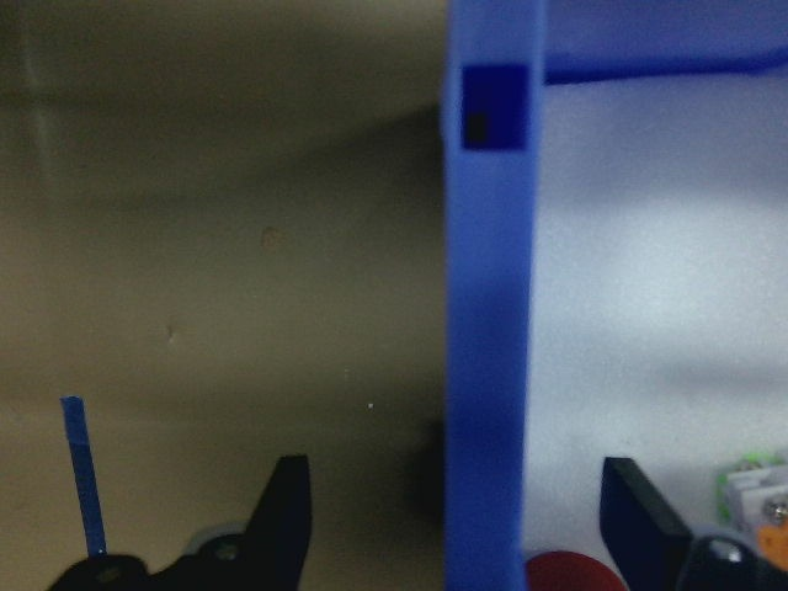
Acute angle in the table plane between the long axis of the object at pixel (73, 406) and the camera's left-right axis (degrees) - 88°
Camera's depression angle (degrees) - 75°
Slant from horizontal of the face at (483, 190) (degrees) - 6°
